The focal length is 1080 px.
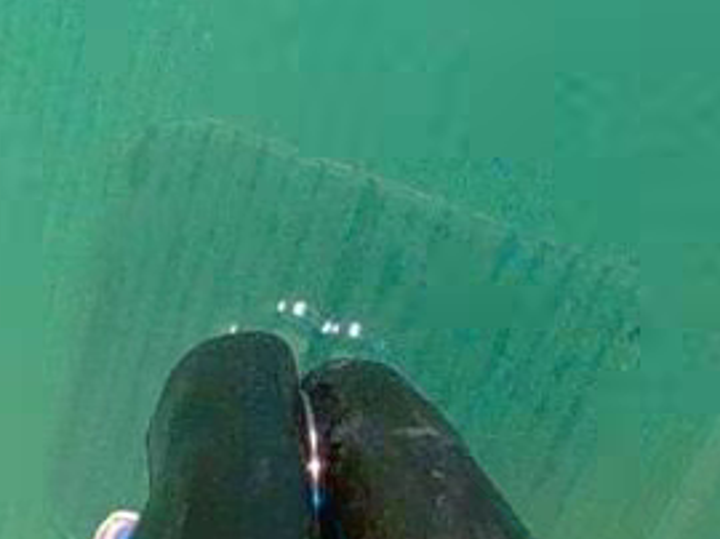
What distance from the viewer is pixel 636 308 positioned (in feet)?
0.363

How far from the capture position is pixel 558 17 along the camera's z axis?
0.345 feet

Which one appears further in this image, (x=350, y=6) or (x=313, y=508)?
(x=350, y=6)

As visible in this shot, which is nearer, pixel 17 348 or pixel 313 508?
pixel 313 508

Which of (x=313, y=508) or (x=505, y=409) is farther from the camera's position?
(x=505, y=409)

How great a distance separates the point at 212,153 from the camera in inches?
4.57

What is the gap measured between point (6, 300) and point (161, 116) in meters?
0.032

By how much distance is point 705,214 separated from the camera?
0.352 ft

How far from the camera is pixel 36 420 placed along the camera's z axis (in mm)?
132

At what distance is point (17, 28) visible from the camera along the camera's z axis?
11.7 cm

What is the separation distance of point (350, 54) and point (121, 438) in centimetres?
5.4

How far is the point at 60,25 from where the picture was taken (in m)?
0.116

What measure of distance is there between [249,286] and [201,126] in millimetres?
18

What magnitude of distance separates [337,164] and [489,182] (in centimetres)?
1.5

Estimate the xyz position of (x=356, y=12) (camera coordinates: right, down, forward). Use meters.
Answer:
(-0.001, -0.025, 0.109)

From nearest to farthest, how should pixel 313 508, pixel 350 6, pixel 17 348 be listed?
1. pixel 313 508
2. pixel 350 6
3. pixel 17 348

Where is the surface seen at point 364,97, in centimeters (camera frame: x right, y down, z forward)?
(0.0, -1.7, 11.1)

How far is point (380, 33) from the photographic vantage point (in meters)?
0.109

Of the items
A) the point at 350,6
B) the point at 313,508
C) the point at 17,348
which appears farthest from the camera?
the point at 17,348

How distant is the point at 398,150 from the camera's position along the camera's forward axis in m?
0.111

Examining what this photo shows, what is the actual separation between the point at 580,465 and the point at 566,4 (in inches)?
1.84

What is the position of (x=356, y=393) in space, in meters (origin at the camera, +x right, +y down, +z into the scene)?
(-0.001, 0.012, 0.106)
